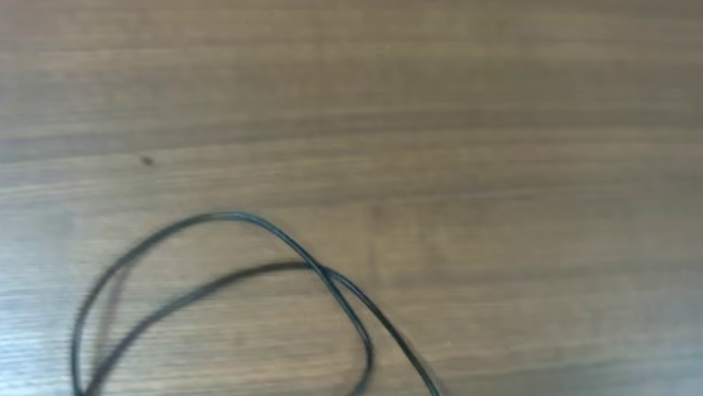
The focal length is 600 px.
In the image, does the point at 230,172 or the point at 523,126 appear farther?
the point at 523,126

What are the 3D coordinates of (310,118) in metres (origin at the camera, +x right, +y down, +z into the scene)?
(-0.024, -0.047, 0.370)

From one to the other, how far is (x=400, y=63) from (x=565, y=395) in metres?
0.228

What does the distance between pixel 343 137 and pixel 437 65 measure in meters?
0.084

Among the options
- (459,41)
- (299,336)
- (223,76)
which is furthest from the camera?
(459,41)

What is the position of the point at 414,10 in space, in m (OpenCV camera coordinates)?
(0.044, -0.126, 0.410)

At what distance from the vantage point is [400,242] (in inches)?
13.66

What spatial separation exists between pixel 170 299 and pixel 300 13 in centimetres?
19.9

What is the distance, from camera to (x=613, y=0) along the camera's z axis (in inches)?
17.26

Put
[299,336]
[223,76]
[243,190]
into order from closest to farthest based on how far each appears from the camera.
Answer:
1. [299,336]
2. [243,190]
3. [223,76]

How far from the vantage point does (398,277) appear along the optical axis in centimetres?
33.9

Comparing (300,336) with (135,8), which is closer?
(300,336)

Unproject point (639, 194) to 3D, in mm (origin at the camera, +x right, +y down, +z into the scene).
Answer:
(189, -3, 380)

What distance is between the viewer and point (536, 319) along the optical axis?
0.340m

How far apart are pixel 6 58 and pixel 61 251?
0.401 feet

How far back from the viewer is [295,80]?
0.378 meters

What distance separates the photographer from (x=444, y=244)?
0.350m

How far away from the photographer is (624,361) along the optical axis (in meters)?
0.336

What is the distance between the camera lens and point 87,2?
14.95 inches

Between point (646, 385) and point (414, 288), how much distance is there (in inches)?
5.90

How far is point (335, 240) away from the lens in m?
0.343

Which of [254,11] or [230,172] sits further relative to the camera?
[254,11]

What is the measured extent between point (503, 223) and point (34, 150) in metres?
0.270
